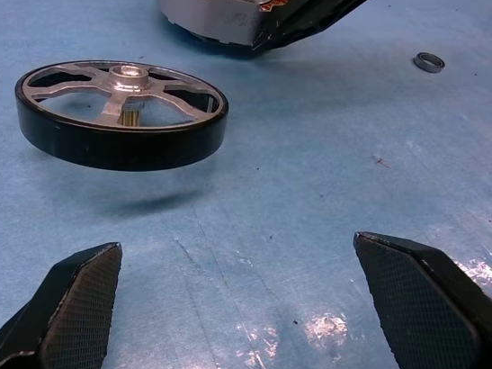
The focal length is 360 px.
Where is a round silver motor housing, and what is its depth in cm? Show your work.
Pixel: (223, 12)
Opposite edges: (164, 14), (268, 14)
Apparent size = 268 - 164 = 104 px
Actual size ≈ 6.2 cm
Distance from the camera = focal length * actual size / apparent size = 360 * 6.2 / 104 = 21.5 cm
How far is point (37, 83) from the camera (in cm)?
14.3
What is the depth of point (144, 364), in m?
0.104
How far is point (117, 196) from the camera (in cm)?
14.0
